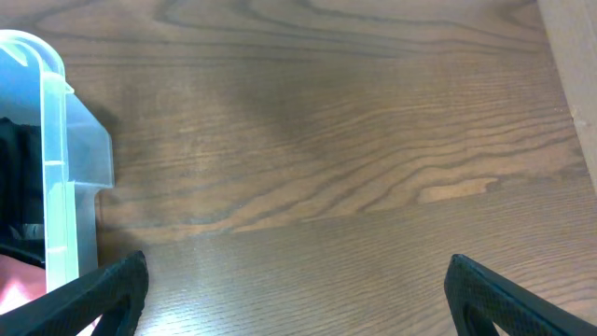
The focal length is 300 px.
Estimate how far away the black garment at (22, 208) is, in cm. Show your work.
True span ~ 12.9 cm
Edges: (22, 125), (22, 260)
Apparent span = 260 - 125 = 135 px
Distance = focal length * true span / apparent span = 300 * 12.9 / 135 = 28.7 cm
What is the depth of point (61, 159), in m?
0.184
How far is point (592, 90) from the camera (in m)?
0.424
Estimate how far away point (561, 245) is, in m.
0.398
